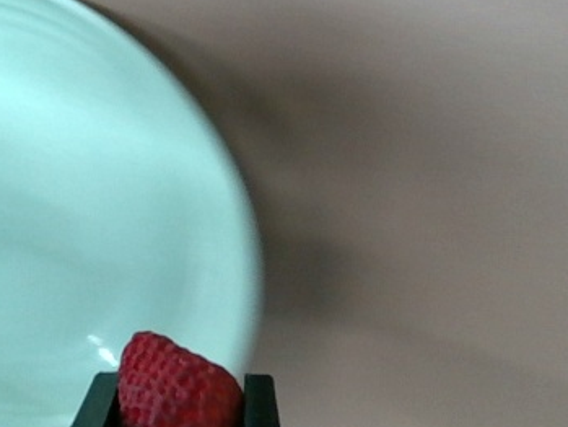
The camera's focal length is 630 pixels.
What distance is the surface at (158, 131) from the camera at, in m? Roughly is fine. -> 0.20 m
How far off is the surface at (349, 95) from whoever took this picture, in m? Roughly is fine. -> 0.20 m
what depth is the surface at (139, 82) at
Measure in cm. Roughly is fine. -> 19 cm
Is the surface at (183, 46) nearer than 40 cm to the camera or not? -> yes
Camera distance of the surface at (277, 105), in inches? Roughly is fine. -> 8 in
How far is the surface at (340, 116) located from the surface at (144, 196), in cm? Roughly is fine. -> 7 cm
